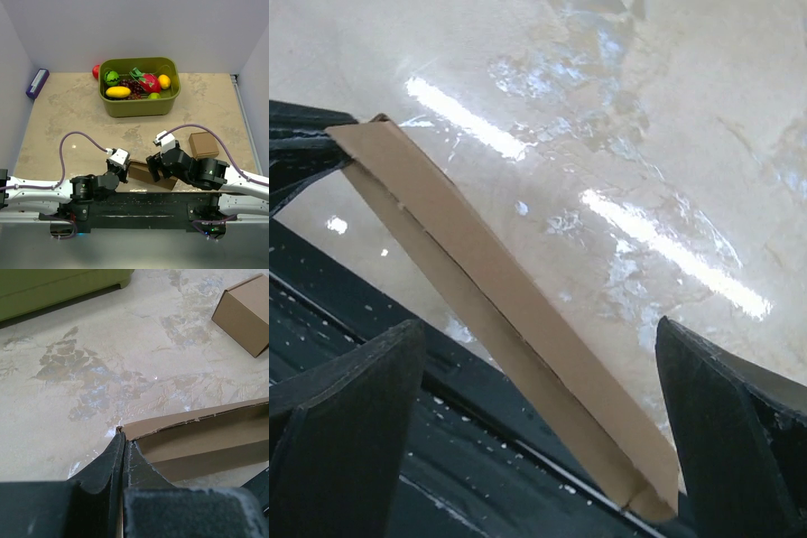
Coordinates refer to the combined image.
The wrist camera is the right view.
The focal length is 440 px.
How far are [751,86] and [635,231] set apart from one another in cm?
13.1

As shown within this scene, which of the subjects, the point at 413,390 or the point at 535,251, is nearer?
the point at 413,390

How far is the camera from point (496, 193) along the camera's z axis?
1.055ft

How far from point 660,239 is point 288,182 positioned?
23.1 centimetres

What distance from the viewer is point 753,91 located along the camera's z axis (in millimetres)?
308

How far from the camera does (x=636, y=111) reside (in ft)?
1.032

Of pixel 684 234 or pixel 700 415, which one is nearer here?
pixel 700 415

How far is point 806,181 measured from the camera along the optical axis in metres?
0.304

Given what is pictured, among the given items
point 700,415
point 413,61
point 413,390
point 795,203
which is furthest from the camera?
point 413,61

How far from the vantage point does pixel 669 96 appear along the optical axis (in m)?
0.313

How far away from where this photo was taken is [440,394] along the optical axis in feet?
1.061

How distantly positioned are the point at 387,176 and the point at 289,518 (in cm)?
13.1

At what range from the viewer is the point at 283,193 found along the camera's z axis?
0.182 m

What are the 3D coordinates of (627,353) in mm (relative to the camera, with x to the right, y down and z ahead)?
(64, 60, 312)

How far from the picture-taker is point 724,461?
9.2 cm

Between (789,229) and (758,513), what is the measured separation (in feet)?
0.899

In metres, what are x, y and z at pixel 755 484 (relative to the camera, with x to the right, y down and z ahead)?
(0.040, 0.039, 0.079)
